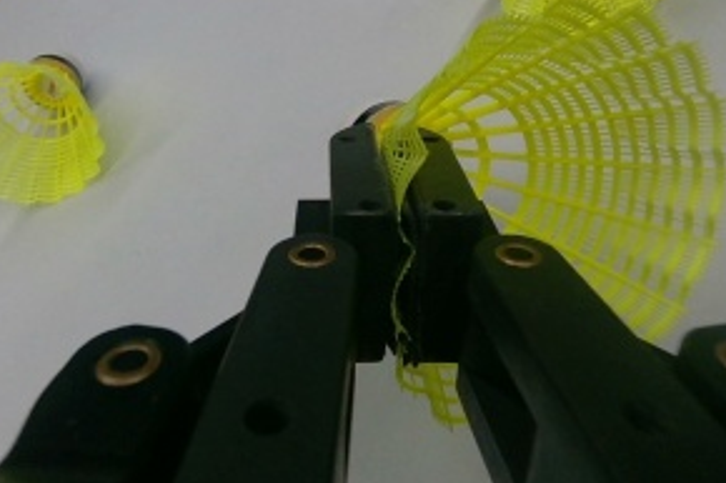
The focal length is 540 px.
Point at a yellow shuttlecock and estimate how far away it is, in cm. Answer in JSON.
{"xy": [11, 126], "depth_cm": 23.8}
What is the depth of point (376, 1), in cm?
24.5
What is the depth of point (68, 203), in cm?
23.7
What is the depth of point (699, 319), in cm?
12.7
